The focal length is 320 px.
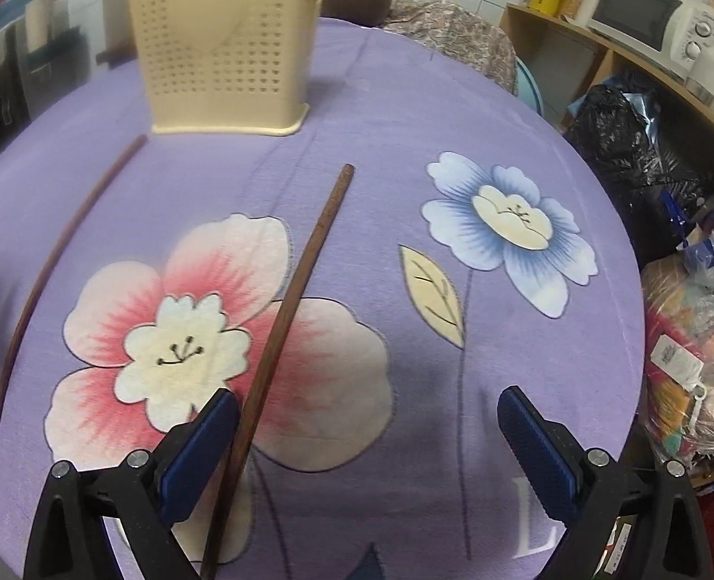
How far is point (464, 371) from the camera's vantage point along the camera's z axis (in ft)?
0.437

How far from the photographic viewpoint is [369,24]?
1.878 ft

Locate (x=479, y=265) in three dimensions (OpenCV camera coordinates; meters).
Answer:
(0.067, -0.014, 0.169)

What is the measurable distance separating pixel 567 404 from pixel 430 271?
0.329 ft

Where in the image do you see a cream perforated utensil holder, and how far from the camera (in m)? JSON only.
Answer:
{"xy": [226, 49], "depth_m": 0.156}

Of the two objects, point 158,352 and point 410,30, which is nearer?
point 158,352

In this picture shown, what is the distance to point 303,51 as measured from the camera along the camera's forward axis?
170mm

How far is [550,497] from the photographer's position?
61mm

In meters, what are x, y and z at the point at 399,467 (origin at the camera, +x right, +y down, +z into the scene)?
(0.015, 0.067, 0.107)

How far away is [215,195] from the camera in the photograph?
17.3cm

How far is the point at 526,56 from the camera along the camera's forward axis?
893mm

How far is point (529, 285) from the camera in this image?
167mm

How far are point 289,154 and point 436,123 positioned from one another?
14.4cm

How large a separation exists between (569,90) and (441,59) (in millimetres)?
726

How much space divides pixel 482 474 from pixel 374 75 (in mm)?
385

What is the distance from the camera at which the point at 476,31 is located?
1.822 feet

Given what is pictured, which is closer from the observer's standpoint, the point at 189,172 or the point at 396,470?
the point at 396,470

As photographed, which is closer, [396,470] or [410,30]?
[396,470]
